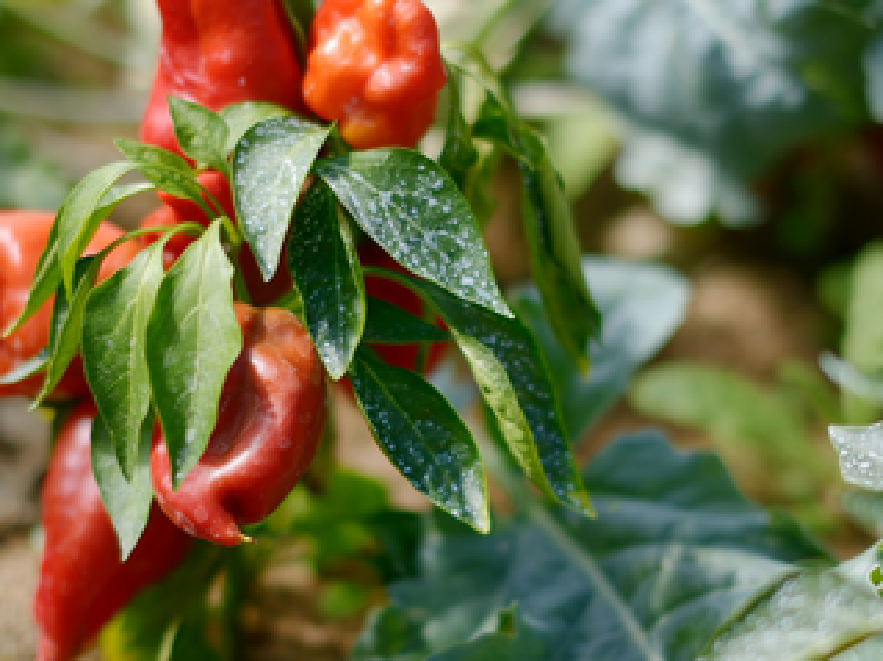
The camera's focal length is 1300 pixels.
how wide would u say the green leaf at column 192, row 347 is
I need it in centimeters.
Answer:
The green leaf at column 192, row 347 has a width of 2.3 cm.
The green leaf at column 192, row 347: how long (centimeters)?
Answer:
Physically, the green leaf at column 192, row 347 is about 6.7 cm in length.
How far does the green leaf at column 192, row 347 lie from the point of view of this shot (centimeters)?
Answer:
The estimated depth of the green leaf at column 192, row 347 from the camera is 32.9 cm.
